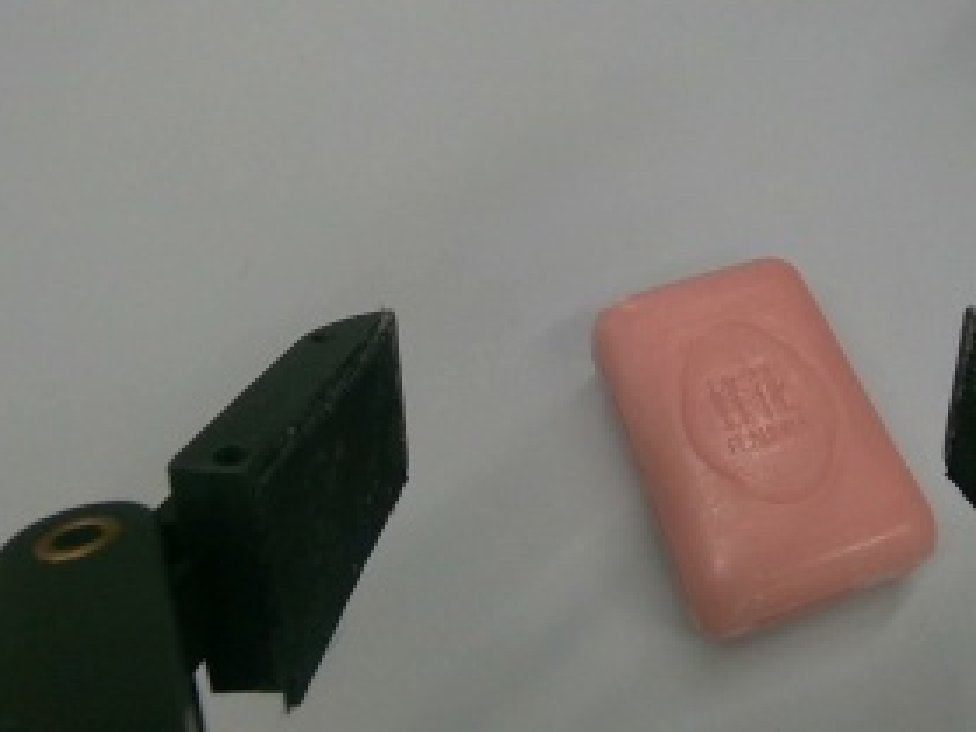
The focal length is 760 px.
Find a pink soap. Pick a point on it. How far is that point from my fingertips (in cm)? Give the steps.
Where the fingertips would meet: at (663, 362), depth ≈ 11.4 cm
Pink soap: at (792, 509), depth ≈ 15.3 cm
Forward = object depth - fingertip depth = 15.3 - 11.4 = 3.9 cm
Right of the fingertips ≈ 3.0 cm
Down from the fingertips ≈ 3.2 cm
Total distance = √(forward² + right² + down²) = √(3.9² + 3.0² + 3.2²) = 5.9 cm
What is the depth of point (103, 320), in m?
0.211
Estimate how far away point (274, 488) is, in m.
0.067
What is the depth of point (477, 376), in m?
0.200
